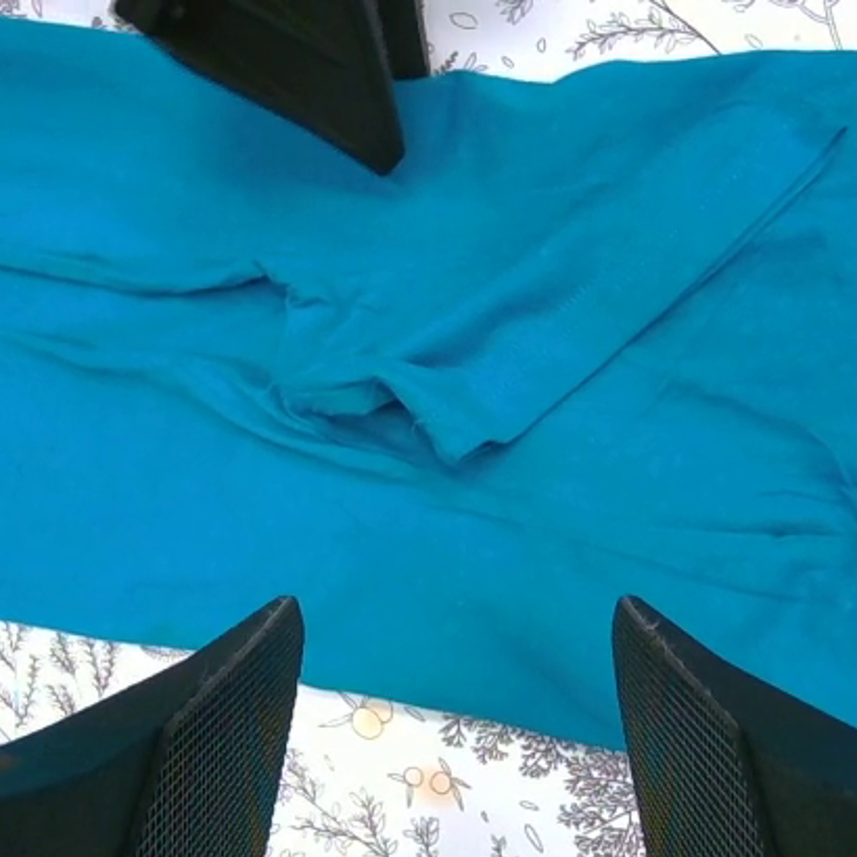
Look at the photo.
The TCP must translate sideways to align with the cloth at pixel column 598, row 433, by 4.3 centimeters to the right.
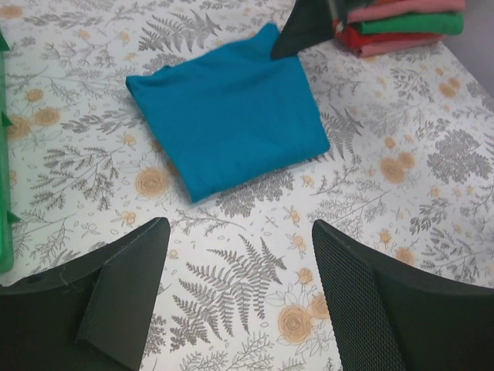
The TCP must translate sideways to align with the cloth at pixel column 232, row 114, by 1.2 centimeters to the left.
